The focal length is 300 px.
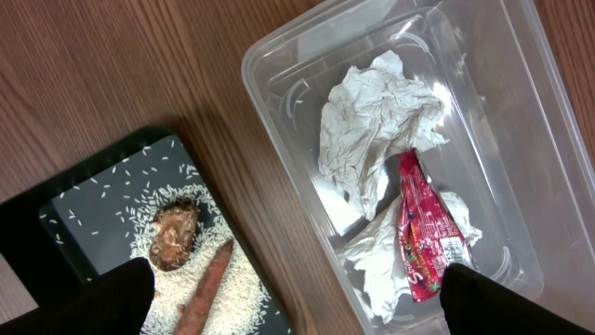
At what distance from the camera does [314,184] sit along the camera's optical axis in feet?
0.995

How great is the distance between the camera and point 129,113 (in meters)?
0.290

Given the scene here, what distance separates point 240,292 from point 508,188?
294 mm

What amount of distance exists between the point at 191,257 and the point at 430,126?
264 millimetres

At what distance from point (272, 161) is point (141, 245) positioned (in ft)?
0.516

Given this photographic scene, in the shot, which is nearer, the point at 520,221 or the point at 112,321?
the point at 112,321

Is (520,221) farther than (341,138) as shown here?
Yes

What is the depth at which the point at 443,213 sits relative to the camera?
10.54 inches

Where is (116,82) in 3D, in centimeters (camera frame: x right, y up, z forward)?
(-17.4, 8.2, 28.6)

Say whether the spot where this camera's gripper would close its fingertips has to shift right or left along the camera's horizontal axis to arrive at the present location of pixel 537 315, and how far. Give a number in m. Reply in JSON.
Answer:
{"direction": "right", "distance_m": 0.051}

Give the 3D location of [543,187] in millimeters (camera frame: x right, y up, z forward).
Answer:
(216, -17, 264)

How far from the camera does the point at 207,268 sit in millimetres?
302

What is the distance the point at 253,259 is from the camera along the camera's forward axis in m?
0.304

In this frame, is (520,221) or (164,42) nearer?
(164,42)

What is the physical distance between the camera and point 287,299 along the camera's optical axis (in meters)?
0.319

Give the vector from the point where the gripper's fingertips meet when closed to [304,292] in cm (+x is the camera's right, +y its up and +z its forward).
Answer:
(0.7, -9.7, 22.4)

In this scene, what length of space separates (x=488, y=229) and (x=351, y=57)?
0.229m

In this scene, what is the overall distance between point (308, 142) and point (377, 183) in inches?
3.04

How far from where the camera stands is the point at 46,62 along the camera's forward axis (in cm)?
28.1

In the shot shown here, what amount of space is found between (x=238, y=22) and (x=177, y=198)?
17.9cm

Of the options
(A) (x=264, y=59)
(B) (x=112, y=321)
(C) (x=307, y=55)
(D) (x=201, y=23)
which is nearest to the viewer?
(B) (x=112, y=321)

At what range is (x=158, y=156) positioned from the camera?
0.292 metres

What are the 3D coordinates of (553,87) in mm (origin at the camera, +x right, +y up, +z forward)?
(172, 55, 201)

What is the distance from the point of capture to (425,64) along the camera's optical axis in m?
0.293

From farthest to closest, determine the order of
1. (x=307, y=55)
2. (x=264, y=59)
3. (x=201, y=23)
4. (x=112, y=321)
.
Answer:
(x=201, y=23)
(x=307, y=55)
(x=264, y=59)
(x=112, y=321)

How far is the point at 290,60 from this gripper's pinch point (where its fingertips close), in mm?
192

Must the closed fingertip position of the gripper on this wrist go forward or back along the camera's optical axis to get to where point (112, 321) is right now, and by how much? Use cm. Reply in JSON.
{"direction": "back", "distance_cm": 1.7}
